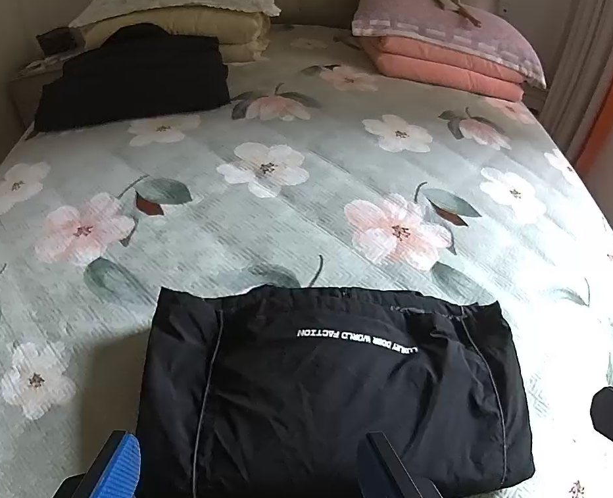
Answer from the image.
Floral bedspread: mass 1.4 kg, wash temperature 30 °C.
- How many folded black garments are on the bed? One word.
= Two
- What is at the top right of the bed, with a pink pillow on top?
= folded salmon-pink bedding
- What's the distance between point (435, 63) and the bed located at (260, 210) in centimeters? Number only.
= 102.6
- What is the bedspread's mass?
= The bedspread's mass is 1.4 kg.
- How do the black garment located at (332, 395) and point (435, 63) compare, which is closer to the camera?
= black garment located at (332, 395)
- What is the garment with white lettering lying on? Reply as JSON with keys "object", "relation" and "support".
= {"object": "black garment with white lettering", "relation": "on", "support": "bed"}
